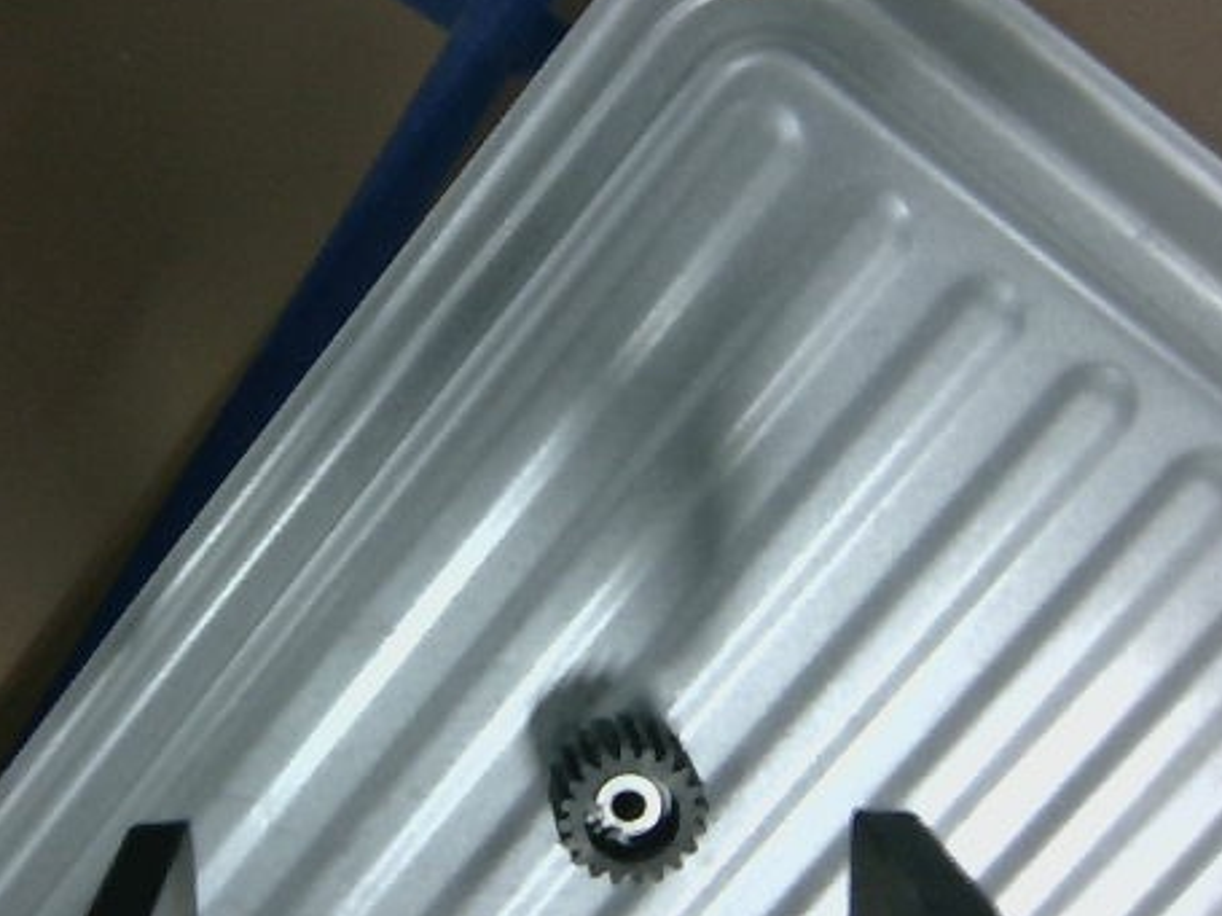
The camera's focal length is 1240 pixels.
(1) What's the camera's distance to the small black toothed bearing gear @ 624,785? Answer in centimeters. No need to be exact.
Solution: About 18 centimetres.
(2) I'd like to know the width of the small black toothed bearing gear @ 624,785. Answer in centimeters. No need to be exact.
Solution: About 2 centimetres.
